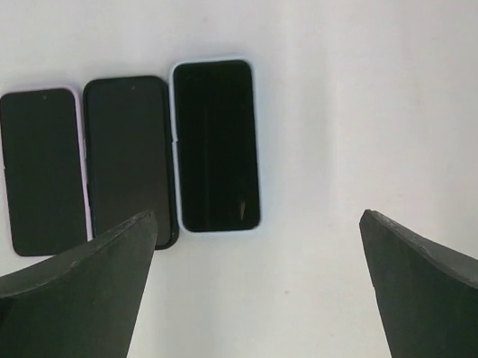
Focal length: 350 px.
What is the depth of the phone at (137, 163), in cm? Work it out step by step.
Actual span ≈ 7.4 cm
Edge pixels: (87, 166), (172, 161)
Apparent span = √((172 − 87)² + (166 − 161)²) = 85 px
Distance = focal length × actual span / apparent span = 350 × 7.4 / 85 = 30.5 cm
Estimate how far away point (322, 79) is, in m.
0.310
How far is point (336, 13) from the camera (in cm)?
30.9
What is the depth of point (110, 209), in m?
0.306
